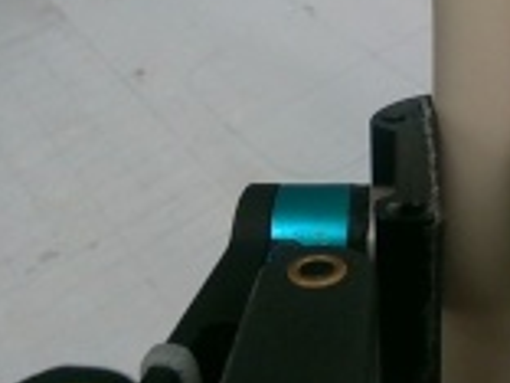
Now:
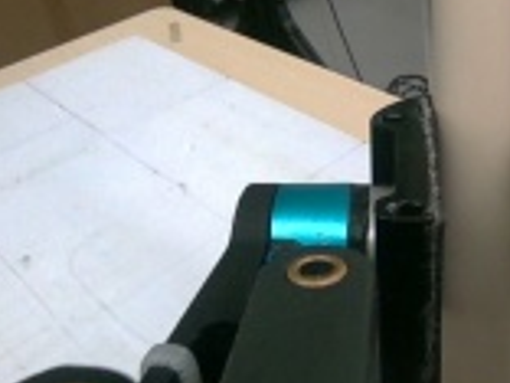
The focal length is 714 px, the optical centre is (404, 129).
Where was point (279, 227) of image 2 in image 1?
on the gripper
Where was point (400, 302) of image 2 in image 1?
on the gripper
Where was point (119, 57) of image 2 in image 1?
out of view
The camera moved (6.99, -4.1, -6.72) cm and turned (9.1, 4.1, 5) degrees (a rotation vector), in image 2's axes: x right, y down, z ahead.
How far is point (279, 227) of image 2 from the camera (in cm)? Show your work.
Match in image 1: it moves with the camera, so can't triangulate
Estimated depth: about 8.0 cm
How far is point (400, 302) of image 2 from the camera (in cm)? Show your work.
Match in image 1: it moves with the camera, so can't triangulate
Estimated depth: about 7.7 cm
